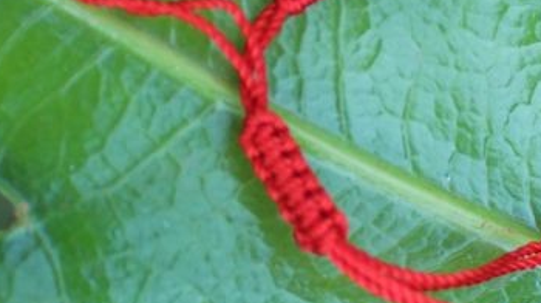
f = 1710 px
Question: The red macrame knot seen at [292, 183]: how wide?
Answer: 0.5 centimetres

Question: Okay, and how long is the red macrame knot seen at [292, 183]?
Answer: 1.7 centimetres

